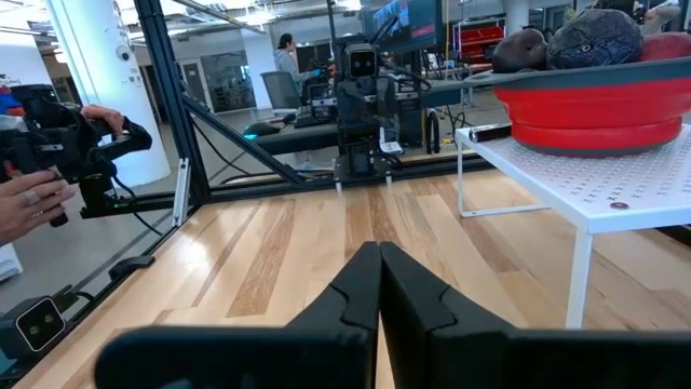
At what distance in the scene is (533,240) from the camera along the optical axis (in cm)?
46.1

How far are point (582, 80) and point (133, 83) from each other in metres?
3.752

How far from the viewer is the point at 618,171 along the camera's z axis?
286mm

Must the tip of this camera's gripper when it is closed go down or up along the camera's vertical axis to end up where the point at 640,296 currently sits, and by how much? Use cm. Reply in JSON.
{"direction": "down", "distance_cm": 7.9}

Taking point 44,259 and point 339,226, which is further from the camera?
point 44,259

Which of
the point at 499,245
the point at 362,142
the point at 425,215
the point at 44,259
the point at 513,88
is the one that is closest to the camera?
the point at 513,88

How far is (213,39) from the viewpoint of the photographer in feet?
12.332

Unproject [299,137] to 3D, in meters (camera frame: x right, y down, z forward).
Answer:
(-0.149, -0.184, 1.107)

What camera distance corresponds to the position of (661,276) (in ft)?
1.191

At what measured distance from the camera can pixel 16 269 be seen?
7.459 ft

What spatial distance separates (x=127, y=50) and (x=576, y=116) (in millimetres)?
3843

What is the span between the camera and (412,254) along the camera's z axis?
467 mm

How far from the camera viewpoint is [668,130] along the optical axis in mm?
302

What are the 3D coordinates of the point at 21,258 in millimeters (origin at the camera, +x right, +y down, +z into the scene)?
(-2287, 436, 2446)

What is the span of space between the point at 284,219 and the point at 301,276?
0.199 meters

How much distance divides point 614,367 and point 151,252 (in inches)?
25.13

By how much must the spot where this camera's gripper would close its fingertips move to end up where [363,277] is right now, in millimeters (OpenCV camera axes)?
(-7, 0, -30)

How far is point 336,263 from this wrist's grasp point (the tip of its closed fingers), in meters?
0.368

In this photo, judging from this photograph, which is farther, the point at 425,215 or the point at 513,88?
the point at 425,215

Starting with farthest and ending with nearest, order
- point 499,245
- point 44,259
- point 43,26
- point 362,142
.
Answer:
point 43,26 > point 44,259 > point 362,142 > point 499,245

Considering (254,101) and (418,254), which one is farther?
(254,101)

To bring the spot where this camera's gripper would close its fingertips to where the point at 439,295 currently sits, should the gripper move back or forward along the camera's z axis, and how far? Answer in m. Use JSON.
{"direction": "back", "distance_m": 0.039}

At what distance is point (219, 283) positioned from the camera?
0.459m

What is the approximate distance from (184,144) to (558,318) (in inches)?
27.47

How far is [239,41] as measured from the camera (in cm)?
377.2

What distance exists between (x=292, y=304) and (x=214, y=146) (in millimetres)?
515

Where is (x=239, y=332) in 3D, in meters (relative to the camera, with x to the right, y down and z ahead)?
(-0.011, 0.014, 0.036)
